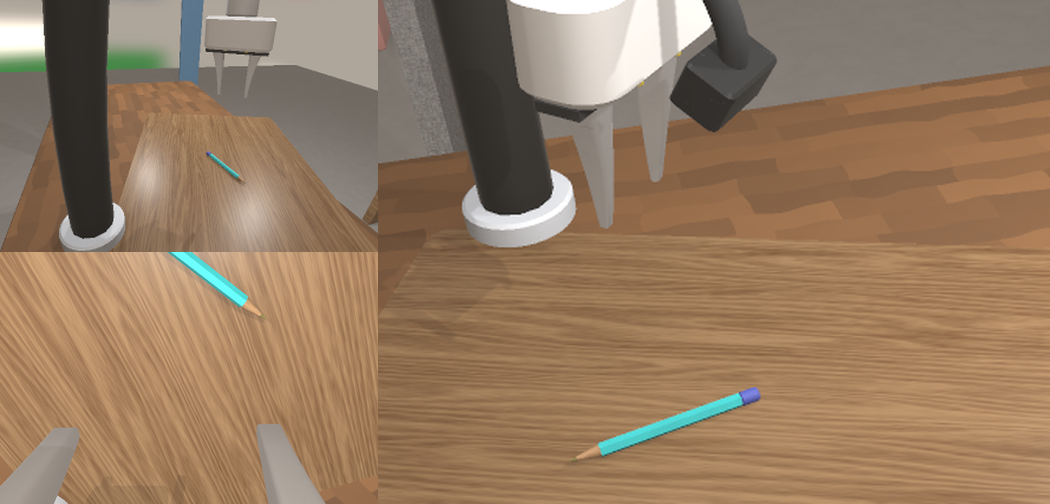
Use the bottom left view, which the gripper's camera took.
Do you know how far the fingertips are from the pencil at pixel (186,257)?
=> 16 cm.
